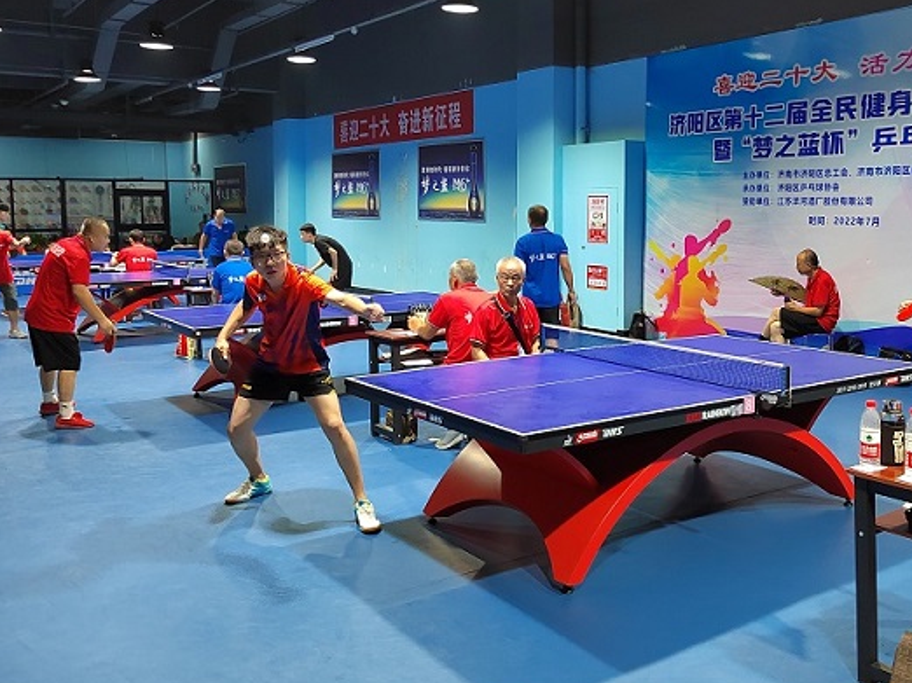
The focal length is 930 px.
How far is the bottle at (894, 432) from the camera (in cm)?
319.1
